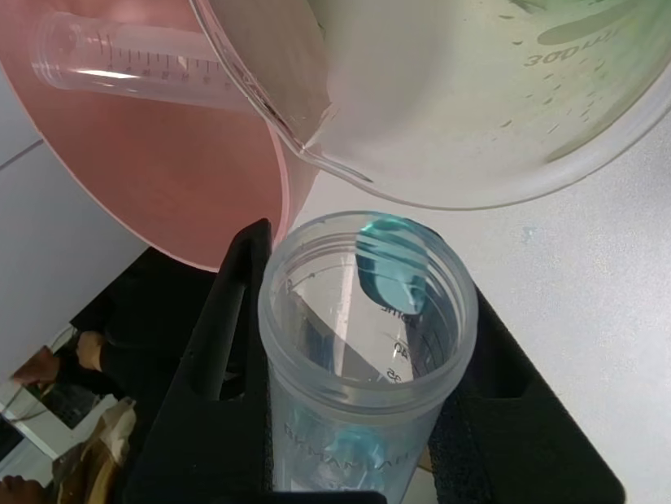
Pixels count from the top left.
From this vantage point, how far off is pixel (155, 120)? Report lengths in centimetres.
25.8 centimetres
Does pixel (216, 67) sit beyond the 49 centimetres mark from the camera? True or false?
false
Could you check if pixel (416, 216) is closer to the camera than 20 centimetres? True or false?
false
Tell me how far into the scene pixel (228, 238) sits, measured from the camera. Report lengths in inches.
9.4 inches
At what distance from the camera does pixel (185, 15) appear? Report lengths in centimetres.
21.9 centimetres
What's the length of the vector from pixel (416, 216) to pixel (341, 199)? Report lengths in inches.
1.7 inches
